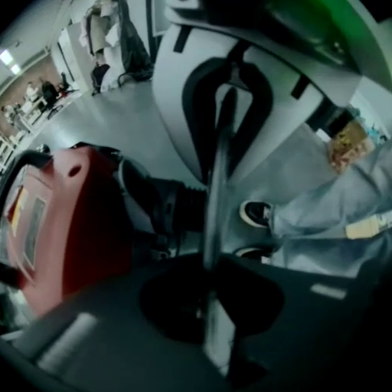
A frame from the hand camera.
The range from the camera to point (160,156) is 65.2cm.
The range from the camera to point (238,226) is 45.4cm.
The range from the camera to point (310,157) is 71.1cm.
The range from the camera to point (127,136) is 73.4cm.
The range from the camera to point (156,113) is 85.3cm.
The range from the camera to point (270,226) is 40.5cm.
